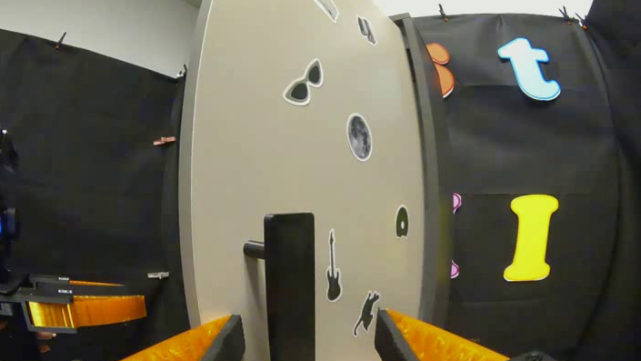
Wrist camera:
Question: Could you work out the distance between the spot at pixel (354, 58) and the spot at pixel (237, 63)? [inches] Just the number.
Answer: 5.7

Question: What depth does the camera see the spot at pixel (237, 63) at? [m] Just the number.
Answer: 0.149

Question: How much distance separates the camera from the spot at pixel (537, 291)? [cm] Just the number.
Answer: 62.0

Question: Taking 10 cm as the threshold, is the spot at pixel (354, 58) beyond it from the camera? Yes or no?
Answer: yes

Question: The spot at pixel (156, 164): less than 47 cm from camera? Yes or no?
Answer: no

